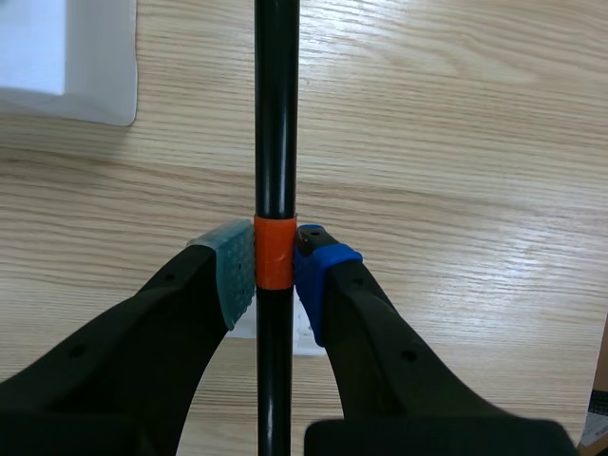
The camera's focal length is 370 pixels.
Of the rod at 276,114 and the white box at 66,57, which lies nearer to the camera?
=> rod
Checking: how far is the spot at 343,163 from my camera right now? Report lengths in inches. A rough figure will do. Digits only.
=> 9
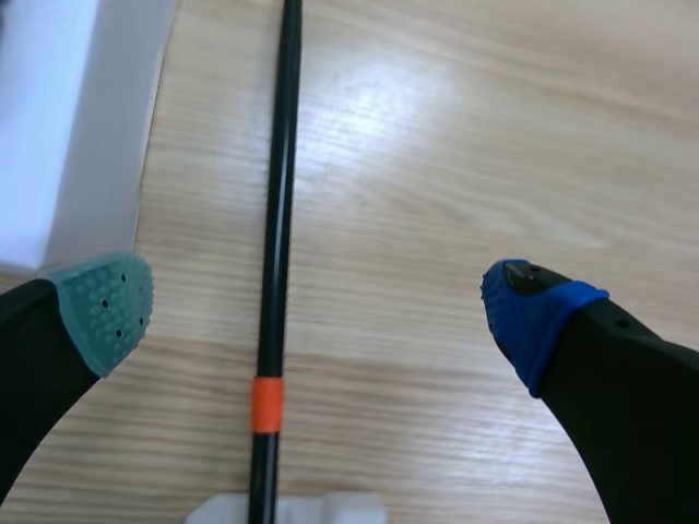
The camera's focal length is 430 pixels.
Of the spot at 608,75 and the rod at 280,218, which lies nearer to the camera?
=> rod at 280,218
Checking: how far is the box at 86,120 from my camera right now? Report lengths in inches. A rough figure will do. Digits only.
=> 5
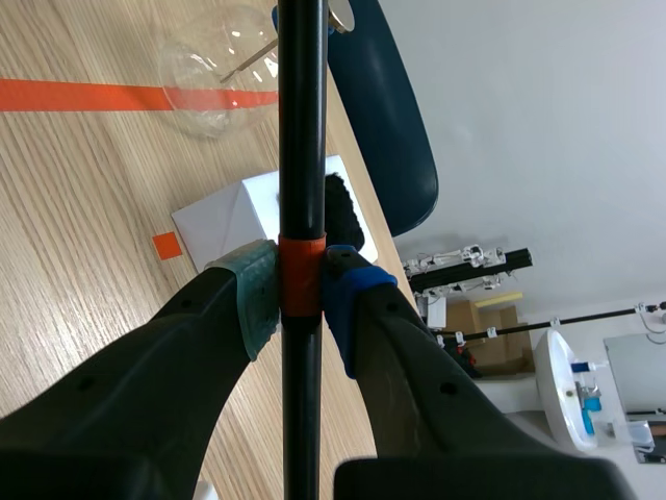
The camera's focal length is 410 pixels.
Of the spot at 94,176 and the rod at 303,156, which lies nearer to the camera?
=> rod at 303,156
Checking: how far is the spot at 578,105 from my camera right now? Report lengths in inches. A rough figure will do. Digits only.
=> 53
